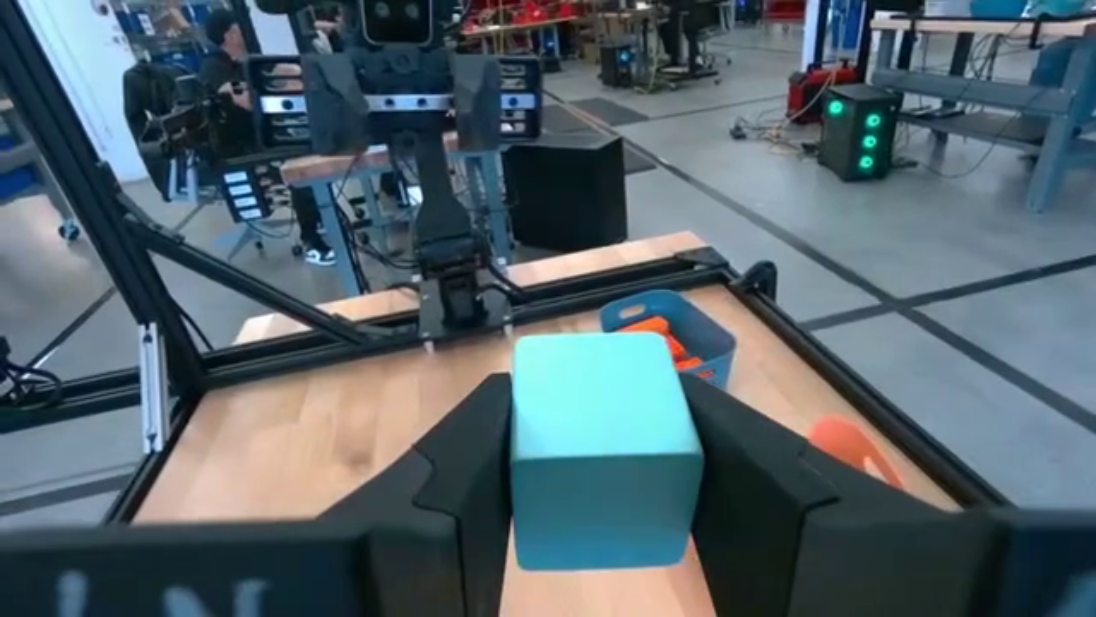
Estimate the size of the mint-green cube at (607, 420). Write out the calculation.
True size: about 4.1 cm
Endpoints: (607, 333), (607, 568)
Size in the image = 568 - 333 = 235 px
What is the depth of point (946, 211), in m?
2.927
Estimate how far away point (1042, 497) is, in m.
1.372
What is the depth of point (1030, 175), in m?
3.213
